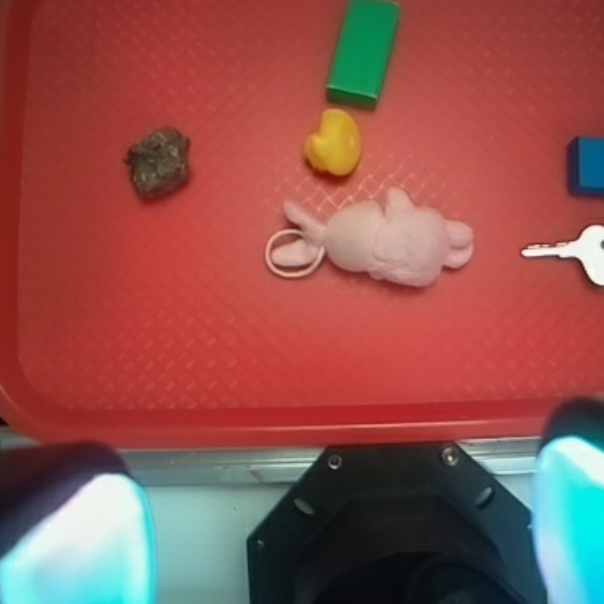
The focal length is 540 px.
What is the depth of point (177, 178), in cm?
29.8
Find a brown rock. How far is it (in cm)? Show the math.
Pixel: (157, 162)
Edge pixels: (130, 178), (188, 149)
Size in the image = sqrt((188 - 130)^2 + (178 - 149)^2) = 65 px
Real size ≈ 3.6 cm
Depth = focal length * real size / size in the image = 540 * 3.6 / 65 = 29.9 cm
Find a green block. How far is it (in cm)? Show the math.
Pixel: (363, 47)
Edge pixels: (338, 45), (390, 58)
Size in the image = sqrt((390 - 338)^2 + (58 - 45)^2) = 54 px
Real size ≈ 3.1 cm
Depth = focal length * real size / size in the image = 540 * 3.1 / 54 = 31.0 cm
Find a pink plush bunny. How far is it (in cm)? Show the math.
Pixel: (384, 237)
Edge pixels: (292, 224), (474, 246)
Size in the image = sqrt((474 - 292)^2 + (246 - 224)^2) = 183 px
Real size ≈ 10.1 cm
Depth = focal length * real size / size in the image = 540 * 10.1 / 183 = 29.8 cm
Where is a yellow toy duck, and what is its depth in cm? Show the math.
Pixel: (331, 146)
Edge pixels: (319, 173), (354, 116)
Size in the image = sqrt((354 - 319)^2 + (173 - 116)^2) = 67 px
Real size ≈ 3.8 cm
Depth = focal length * real size / size in the image = 540 * 3.8 / 67 = 30.6 cm
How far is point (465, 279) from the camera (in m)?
0.301
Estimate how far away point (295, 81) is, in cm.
31.4
